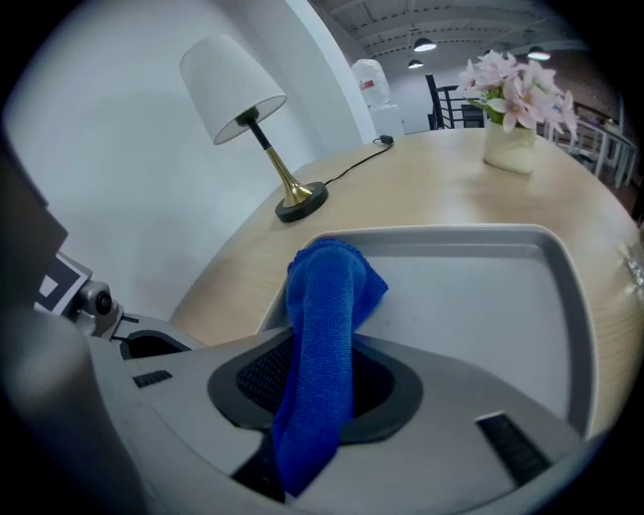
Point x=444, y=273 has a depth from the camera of 10 centimeters.
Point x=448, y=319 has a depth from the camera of 8 centimeters.
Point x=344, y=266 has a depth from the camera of 10 centimeters.
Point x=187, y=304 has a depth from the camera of 31 centimeters.
